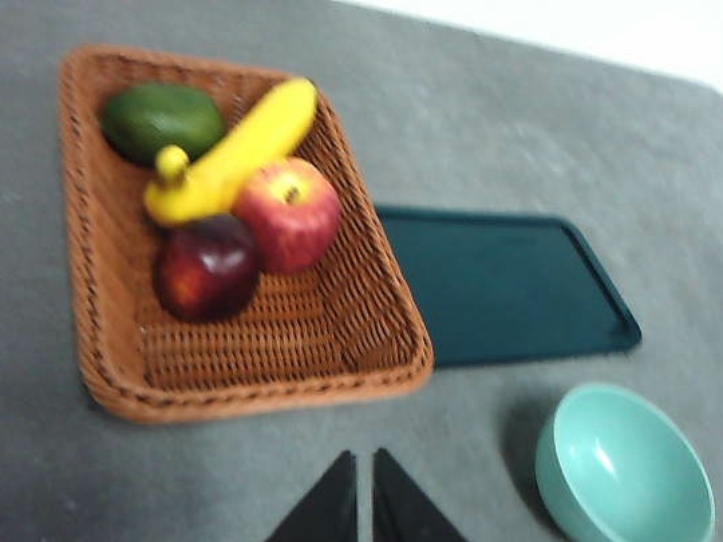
**Question:** For the banana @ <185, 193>, what's the left/right correction for the gripper? Give it in cm. Answer in a sentence.
**Answer:** The lateral move that lines the hand up with the banana is 10.8 cm to the left.

**Question:** Which is nearer the gripper, the green fruit or the wicker basket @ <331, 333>? Answer in a sentence.
**Answer:** Out of the wicker basket and the green fruit, the TCP is closer to the wicker basket.

**Question:** What about the red-yellow apple @ <289, 206>, within 10 cm of the jaw tips?
**Answer:** No

**Question:** Point the gripper at the banana: going by the camera picture, up or down? Answer in a sentence.
**Answer:** In this camera frame, the fingers aim at the banana once they move up.

**Question:** Would moving the gripper 10 cm in its pointing direction leave it still before the banana?
**Answer:** Yes

